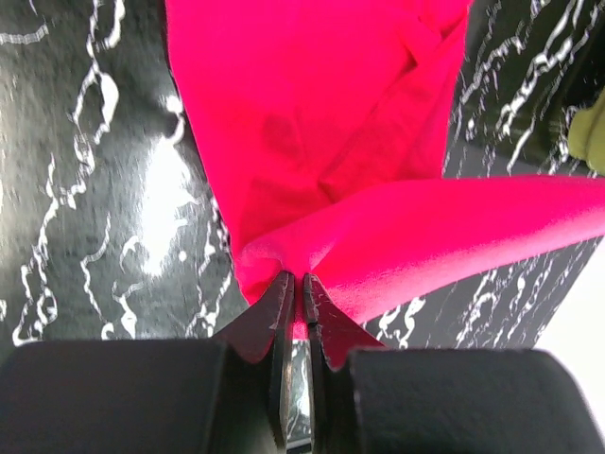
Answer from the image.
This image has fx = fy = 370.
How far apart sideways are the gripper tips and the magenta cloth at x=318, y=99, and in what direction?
0.01 m to the right.
